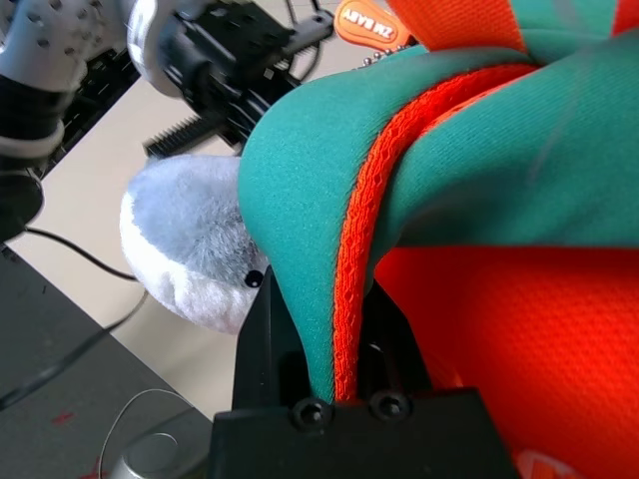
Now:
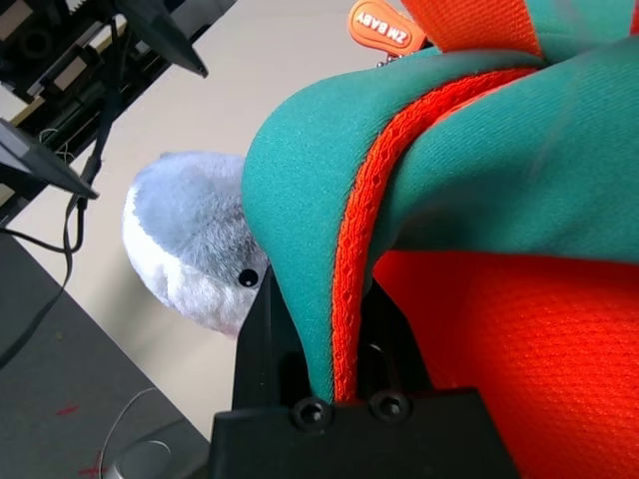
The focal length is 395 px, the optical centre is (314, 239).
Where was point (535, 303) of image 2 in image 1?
[539, 295]
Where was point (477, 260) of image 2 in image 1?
[482, 256]
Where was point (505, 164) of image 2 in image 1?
on the gripper
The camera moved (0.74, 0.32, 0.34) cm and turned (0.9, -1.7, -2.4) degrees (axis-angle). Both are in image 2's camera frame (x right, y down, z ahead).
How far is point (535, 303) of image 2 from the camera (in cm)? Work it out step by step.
Match in image 1: (539, 295)
Lens distortion: small
Without the rotation = (539, 295) rotated by (-0.9, 1.7, 2.4) degrees = (553, 312)
Disparity in x = 553 - 535 = 18 px
Pixels from centre = 553 - 314 = 239 px
Depth = (focal length * move right - pixels from centre * move ahead) / disparity = (395 * 0.74 - 239 * 0.34) / 18 = (292.3 - 81.26) / 18 = 211.04 / 18 = 11.7 cm
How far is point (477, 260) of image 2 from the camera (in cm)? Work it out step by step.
Match in image 1: (482, 256)
Lens distortion: small
Without the rotation = (482, 256) rotated by (-0.9, 1.7, 2.4) degrees = (495, 270)
Disparity in x = 495 - 477 = 18 px
Pixels from centre = 495 - 314 = 181 px
Depth = (focal length * move right - pixels from centre * move ahead) / disparity = (395 * 0.74 - 181 * 0.34) / 18 = (292.3 - 61.54) / 18 = 230.76 / 18 = 12.8 cm
